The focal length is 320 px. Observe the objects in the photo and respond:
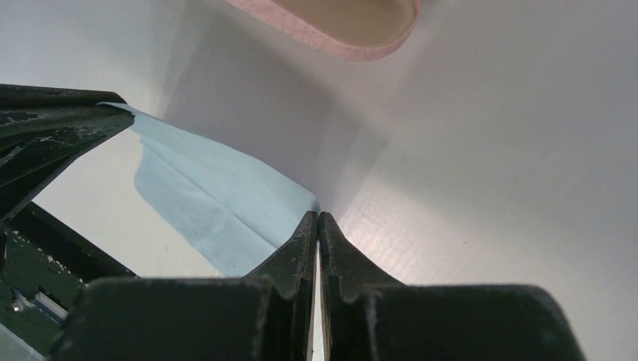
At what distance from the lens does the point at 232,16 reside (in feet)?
0.605

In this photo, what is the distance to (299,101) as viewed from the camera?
0.185 meters

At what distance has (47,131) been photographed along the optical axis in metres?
0.117

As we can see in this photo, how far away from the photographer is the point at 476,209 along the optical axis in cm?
17.2

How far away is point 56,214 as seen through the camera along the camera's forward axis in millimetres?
270

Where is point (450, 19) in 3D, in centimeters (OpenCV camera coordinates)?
(6.1, -7.8, 15.4)

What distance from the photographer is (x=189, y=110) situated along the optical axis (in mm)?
208

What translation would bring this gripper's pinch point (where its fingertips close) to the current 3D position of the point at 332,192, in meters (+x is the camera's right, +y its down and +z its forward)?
(0.008, -0.010, 0.044)

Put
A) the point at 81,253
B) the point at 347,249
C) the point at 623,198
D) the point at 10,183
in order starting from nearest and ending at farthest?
the point at 347,249
the point at 10,183
the point at 623,198
the point at 81,253

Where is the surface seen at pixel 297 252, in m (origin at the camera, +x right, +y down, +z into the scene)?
(-0.007, 0.021, 0.095)

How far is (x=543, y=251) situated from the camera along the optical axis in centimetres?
16.7

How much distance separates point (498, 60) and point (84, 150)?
192 millimetres

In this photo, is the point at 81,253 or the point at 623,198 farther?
the point at 81,253

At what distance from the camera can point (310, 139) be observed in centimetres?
18.9

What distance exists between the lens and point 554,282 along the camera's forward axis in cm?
16.9

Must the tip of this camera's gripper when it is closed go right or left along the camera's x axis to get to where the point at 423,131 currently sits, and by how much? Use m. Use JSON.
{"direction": "right", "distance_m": 0.055}

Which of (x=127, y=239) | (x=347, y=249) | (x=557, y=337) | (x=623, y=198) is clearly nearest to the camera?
(x=557, y=337)

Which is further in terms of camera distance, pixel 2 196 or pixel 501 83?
pixel 501 83

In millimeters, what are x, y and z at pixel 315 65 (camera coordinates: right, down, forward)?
(-4, -64, 178)

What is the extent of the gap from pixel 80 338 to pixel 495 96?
0.573 ft

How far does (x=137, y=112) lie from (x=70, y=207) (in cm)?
18.1

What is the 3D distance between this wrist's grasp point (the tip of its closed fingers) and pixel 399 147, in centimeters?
6.2

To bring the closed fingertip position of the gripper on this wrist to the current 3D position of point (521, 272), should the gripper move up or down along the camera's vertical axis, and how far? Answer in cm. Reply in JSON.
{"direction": "down", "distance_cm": 3.2}

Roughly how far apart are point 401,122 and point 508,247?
0.088 metres

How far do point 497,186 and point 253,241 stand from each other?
151mm

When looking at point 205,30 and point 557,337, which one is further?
point 205,30

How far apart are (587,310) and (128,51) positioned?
0.310 metres
